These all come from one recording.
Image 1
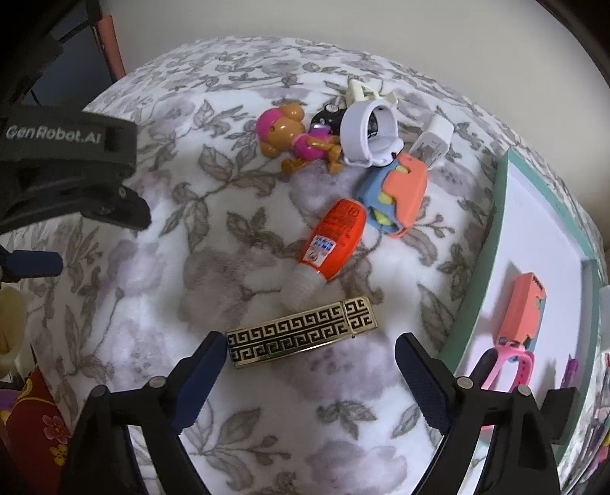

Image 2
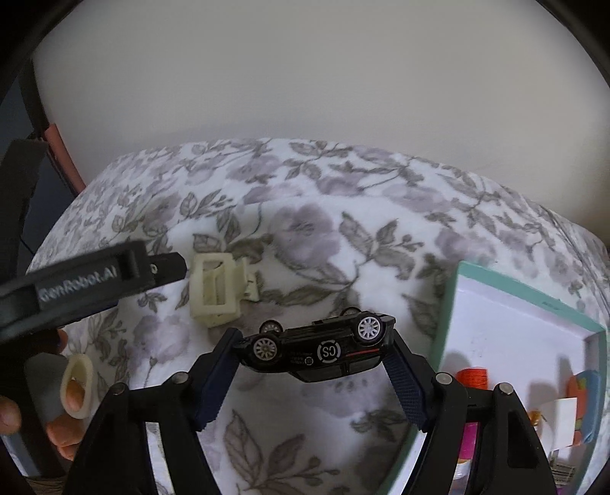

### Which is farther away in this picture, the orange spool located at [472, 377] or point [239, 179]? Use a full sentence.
Between the orange spool located at [472, 377] and point [239, 179], the more distant from the lens is point [239, 179].

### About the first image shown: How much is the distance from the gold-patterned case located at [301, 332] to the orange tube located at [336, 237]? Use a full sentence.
The gold-patterned case located at [301, 332] and the orange tube located at [336, 237] are 0.056m apart.

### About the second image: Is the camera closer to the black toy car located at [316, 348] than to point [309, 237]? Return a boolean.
True

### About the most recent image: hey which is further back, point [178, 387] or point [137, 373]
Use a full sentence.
In terms of distance to the camera, between point [178, 387] and point [137, 373] the larger belongs to point [137, 373].

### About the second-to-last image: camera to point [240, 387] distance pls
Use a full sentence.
Measured from the camera, point [240, 387] is 0.118m away.

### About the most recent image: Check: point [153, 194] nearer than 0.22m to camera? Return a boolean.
False

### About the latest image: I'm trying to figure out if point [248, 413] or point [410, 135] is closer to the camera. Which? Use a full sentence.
Between point [410, 135] and point [248, 413], the nearer to the camera turns out to be point [248, 413].

